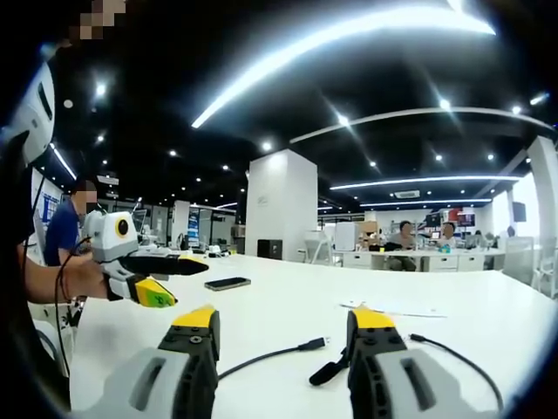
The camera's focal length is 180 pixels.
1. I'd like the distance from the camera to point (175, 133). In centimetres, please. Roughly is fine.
Roughly 275cm.
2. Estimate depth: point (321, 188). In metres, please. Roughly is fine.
Roughly 5.28m.
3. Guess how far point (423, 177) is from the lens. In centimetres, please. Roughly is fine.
Roughly 384cm.
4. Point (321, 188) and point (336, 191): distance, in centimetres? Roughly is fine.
Roughly 46cm.
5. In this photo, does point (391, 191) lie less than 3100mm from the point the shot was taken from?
No.
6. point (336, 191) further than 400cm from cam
Yes.
